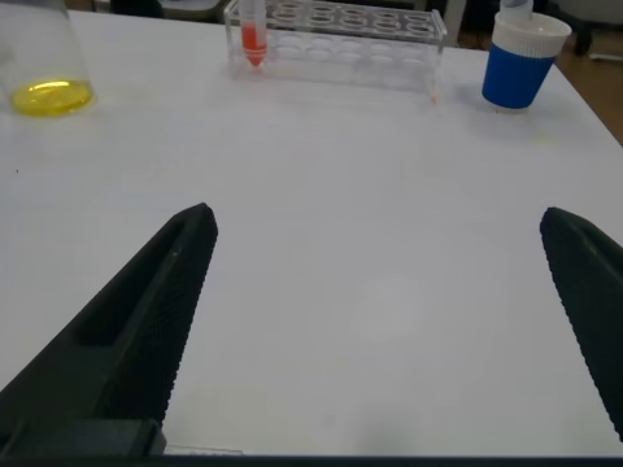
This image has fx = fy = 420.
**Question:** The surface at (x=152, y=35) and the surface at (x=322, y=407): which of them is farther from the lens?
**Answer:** the surface at (x=152, y=35)

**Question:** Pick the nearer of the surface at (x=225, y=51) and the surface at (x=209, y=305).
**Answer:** the surface at (x=209, y=305)

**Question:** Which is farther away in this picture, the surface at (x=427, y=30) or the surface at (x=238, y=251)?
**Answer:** the surface at (x=427, y=30)

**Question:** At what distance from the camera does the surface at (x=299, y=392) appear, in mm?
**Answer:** 232 mm

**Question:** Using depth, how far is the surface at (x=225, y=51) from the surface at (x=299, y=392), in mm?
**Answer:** 476 mm

